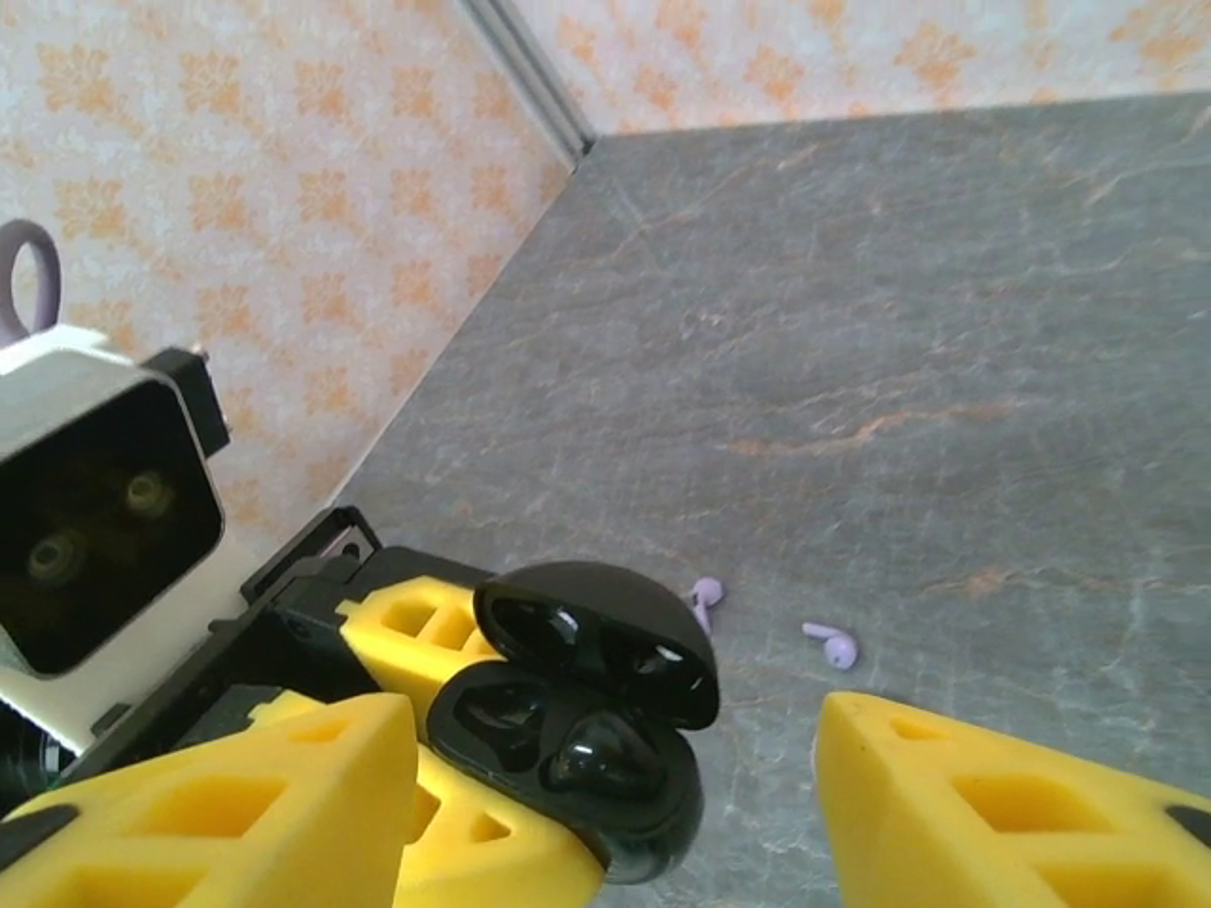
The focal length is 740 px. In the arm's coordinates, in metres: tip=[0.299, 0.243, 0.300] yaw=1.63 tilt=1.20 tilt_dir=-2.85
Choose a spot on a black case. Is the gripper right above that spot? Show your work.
Black case: at (608, 666)
Where the gripper would land: (707, 778)
Gap right in the picture: about -0.014 m
Gap up in the picture: about 0.019 m
Picture right, in the arm's axes = (cos(yaw), sin(yaw)) = (cos(1.63), sin(1.63)) = (-0.059, 0.998)
Picture up, in the arm's axes = (-sin(yaw), cos(yaw)) = (-0.998, -0.059)
Move = gap right * picture right + gap up * picture up = -0.014 * (-0.059, 0.998) + 0.019 * (-0.998, -0.059) = (-0.018, -0.015) m
New position = tip + move = (0.299, 0.243) + (-0.018, -0.015) = (0.281, 0.228) m
Distance to move = sqrt((-0.018)^2 + (-0.015)^2) = 0.023 m
Lined up (within 0.02 m)? 0.023 >= 0.02, so no
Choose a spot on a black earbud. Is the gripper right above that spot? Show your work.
Black earbud: at (608, 761)
Where the gripper would land: (707, 778)
Gap right in the picture: about -0.012 m
Gap up in the picture: about 0.002 m
Picture right, in the arm's axes = (cos(yaw), sin(yaw)) = (cos(1.63), sin(1.63)) = (-0.059, 0.998)
Picture up, in the arm's axes = (-sin(yaw), cos(yaw)) = (-0.998, -0.059)
Move = gap right * picture right + gap up * picture up = -0.012 * (-0.059, 0.998) + 0.002 * (-0.998, -0.059) = (-0.001, -0.012) m
New position = tip + move = (0.299, 0.243) + (-0.001, -0.012) = (0.298, 0.231) m
Distance to move = sqrt((-0.001)^2 + (-0.012)^2) = 0.012 m
Lined up (within 0.02 m)? 0.012 < 0.02, so yes
